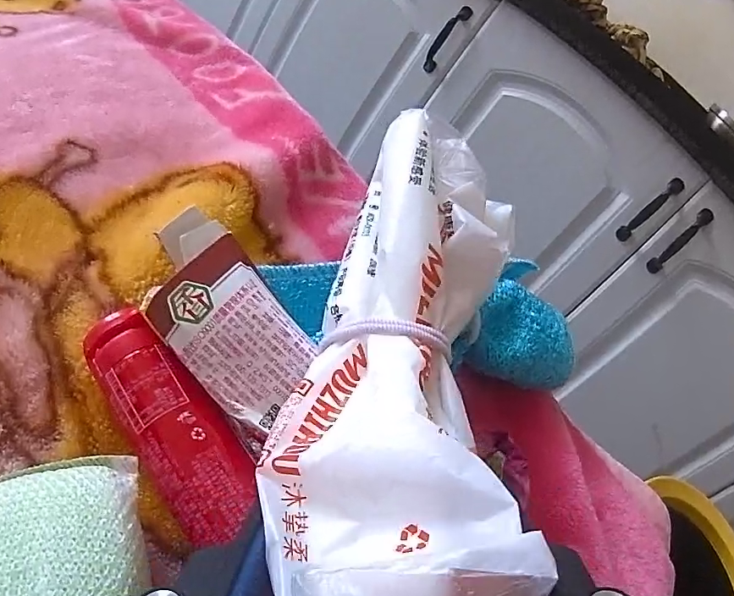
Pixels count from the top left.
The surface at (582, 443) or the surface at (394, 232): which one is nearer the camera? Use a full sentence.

When the surface at (582, 443) and the surface at (394, 232) are compared by distance to the camera, the closer is the surface at (394, 232).

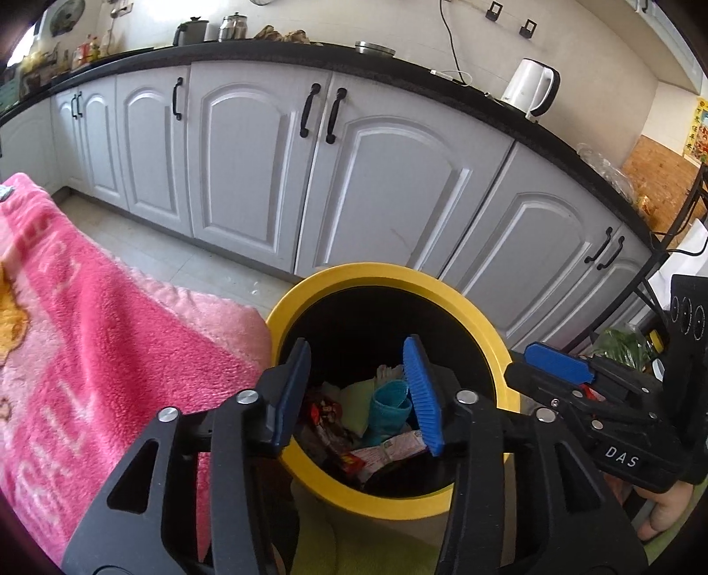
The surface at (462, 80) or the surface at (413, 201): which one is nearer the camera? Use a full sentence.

When the surface at (462, 80) and the surface at (413, 201) are compared by distance to the camera, the closer is the surface at (413, 201).

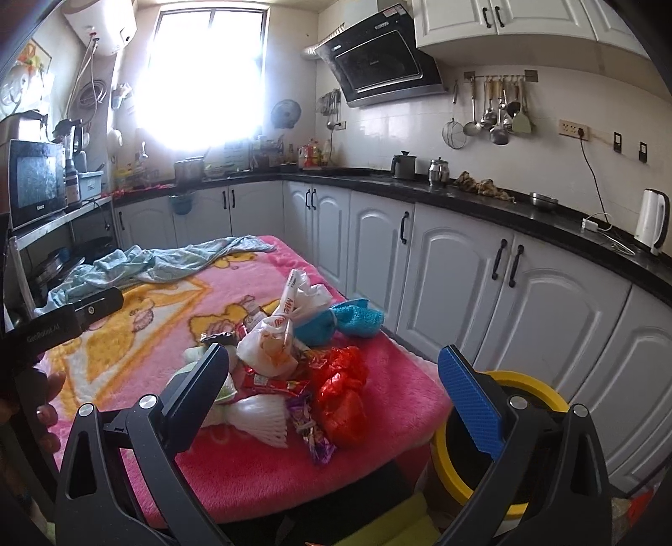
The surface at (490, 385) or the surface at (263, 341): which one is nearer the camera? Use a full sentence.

When the surface at (490, 385) and the surface at (263, 341) are compared by distance to the camera, the closer is the surface at (490, 385).

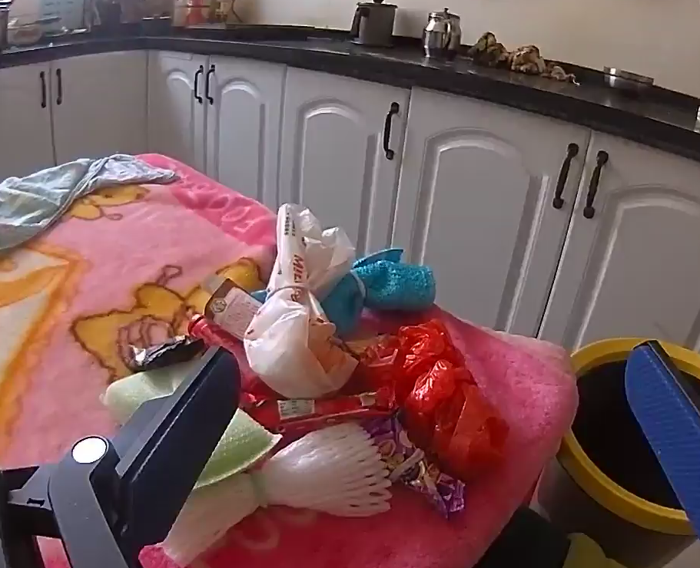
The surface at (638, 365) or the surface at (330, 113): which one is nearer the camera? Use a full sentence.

When the surface at (638, 365) and the surface at (330, 113) are compared by distance to the camera, the closer is the surface at (638, 365).

